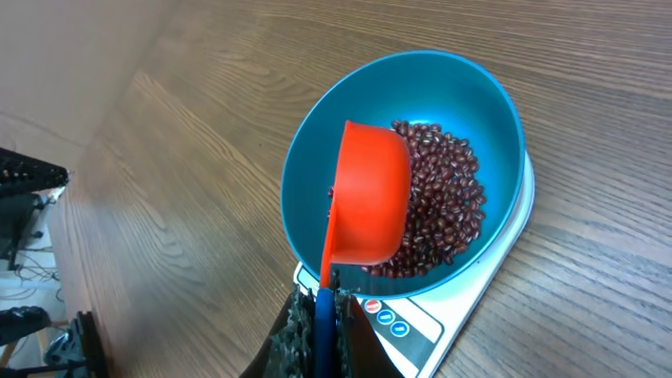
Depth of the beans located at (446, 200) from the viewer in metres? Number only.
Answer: 0.242
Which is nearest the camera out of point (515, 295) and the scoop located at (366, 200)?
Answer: scoop located at (366, 200)
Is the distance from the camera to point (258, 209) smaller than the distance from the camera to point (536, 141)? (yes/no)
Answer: No.
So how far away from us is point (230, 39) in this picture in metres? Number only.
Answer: 0.597
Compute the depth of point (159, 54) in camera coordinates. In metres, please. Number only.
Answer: 0.759
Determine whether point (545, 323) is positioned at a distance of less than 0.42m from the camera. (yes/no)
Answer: Yes.
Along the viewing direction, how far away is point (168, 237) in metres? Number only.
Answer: 0.506
